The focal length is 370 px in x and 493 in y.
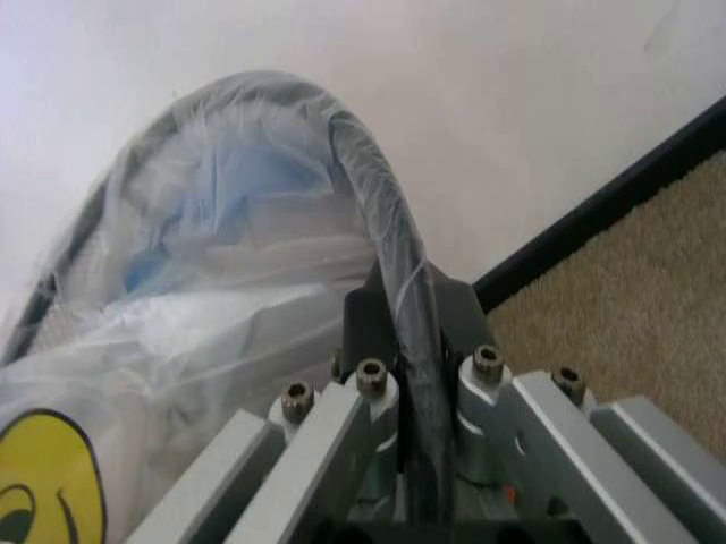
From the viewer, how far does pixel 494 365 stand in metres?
0.088

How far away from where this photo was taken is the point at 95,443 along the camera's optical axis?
14.7cm

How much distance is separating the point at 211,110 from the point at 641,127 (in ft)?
1.523

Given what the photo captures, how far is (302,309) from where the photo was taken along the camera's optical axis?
6.12 inches

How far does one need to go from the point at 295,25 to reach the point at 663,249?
44.5 cm

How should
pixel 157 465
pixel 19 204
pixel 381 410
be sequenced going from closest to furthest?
1. pixel 381 410
2. pixel 157 465
3. pixel 19 204

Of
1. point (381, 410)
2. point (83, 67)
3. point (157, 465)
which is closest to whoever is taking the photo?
point (381, 410)

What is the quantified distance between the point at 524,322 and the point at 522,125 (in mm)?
202

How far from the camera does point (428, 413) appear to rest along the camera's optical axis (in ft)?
0.306

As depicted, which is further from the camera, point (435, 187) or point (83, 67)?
point (435, 187)

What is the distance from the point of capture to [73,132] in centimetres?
36.4

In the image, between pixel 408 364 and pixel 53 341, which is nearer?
pixel 408 364

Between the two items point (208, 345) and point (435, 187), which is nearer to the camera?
point (208, 345)

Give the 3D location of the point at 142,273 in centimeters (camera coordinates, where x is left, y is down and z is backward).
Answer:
(10.2, 0.0, -17.2)

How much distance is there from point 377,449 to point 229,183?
0.113m

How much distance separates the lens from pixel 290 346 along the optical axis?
0.156 meters

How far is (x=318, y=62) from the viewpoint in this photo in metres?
0.349

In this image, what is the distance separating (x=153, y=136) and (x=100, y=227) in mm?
44

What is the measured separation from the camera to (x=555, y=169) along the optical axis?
431 mm

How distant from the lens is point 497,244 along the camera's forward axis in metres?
0.482

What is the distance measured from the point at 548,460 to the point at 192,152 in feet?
0.521

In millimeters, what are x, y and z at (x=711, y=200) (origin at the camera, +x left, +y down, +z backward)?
(-398, -63, -411)

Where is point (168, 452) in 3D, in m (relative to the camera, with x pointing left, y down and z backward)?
(0.081, 0.056, -0.154)
